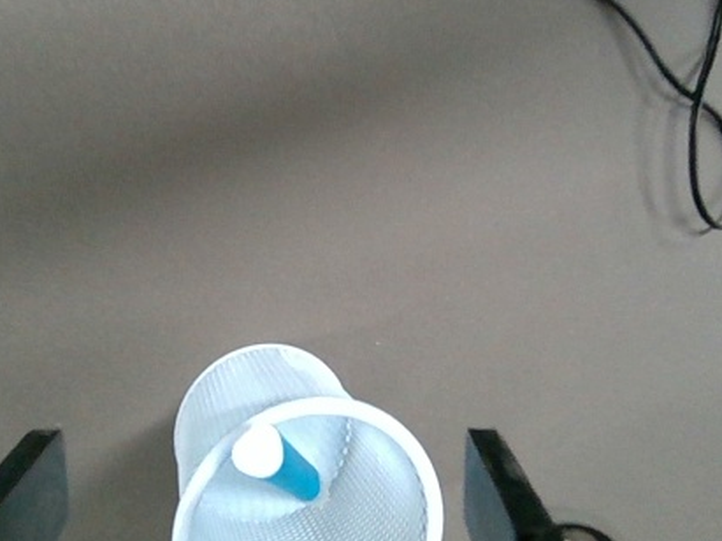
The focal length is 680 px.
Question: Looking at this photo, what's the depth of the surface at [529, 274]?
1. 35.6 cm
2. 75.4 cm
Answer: 1. 35.6 cm

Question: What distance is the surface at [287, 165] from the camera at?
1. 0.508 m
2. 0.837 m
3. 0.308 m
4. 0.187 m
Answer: 3. 0.308 m

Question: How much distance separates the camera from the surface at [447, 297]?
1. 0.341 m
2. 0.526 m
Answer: 1. 0.341 m

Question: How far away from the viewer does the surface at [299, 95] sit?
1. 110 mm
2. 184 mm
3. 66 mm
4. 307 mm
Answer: 4. 307 mm

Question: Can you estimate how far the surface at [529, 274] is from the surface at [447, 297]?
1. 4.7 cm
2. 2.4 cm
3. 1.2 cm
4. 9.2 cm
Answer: 1. 4.7 cm

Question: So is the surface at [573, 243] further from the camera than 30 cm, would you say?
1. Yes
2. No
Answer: 1. Yes

